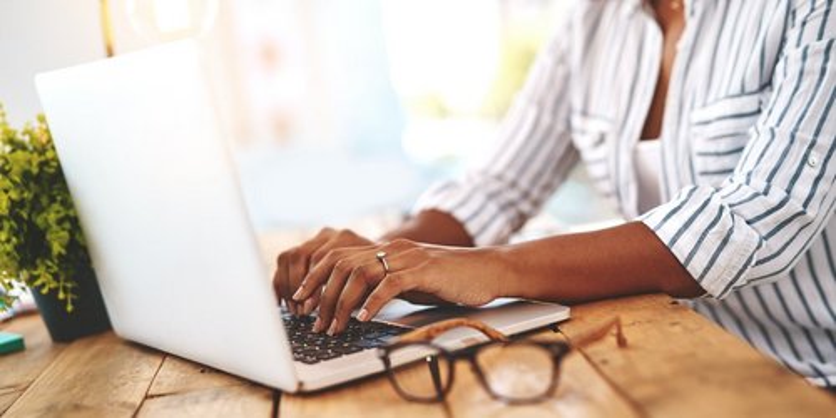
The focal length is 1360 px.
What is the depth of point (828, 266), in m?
1.283
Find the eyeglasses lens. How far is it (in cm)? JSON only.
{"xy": [517, 370], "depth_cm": 93.6}
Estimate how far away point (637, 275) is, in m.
1.126
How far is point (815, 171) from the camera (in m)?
1.155
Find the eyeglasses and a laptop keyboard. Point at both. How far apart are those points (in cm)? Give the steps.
Eyeglasses: at (485, 361), depth ≈ 95.9 cm
Laptop keyboard: at (336, 343), depth ≈ 103.1 cm
Difference in the image plane ≈ 10.9 cm
Depth difference = 103.1 − 95.9 = 7.2 cm
Straight-line distance = √(difference in the image plane² + depth difference²) = √(10.9² + 7.2²) = 13.1 cm
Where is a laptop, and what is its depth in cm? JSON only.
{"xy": [203, 231], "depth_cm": 94.6}
